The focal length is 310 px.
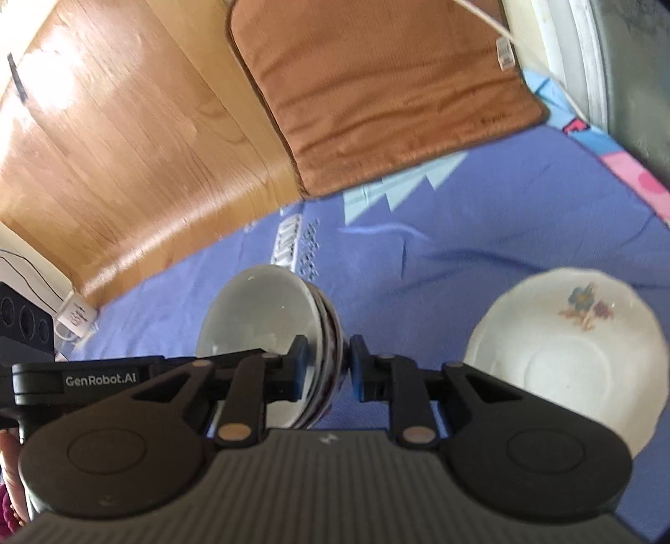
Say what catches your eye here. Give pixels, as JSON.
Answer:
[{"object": "wooden floor", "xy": [55, 55]}]

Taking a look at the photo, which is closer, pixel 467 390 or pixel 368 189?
pixel 467 390

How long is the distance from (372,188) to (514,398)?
12.30 inches

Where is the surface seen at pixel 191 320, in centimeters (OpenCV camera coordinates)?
(-16.4, 6.1, 34.8)

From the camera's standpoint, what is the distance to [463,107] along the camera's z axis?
1.161 ft

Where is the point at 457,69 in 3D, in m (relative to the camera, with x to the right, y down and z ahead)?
(0.174, -0.271, 0.332)

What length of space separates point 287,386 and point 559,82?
52.1 centimetres

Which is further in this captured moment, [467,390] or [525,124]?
[525,124]

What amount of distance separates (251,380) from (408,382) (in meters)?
0.04

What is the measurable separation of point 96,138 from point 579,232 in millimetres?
651

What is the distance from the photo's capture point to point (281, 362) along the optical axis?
99mm

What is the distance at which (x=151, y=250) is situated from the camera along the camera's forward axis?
54.9 cm

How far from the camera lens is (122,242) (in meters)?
0.56

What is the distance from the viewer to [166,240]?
1.755ft

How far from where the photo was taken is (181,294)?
1.345 ft

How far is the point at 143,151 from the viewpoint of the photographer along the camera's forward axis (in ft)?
1.38

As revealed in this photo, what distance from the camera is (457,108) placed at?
358 mm

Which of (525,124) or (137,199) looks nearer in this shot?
(525,124)
